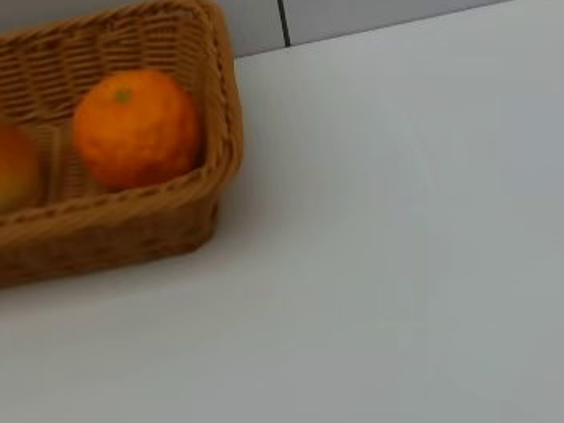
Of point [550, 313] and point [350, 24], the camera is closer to point [550, 313].
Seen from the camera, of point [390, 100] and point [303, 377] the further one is point [390, 100].
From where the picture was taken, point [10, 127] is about 0.56 m away.
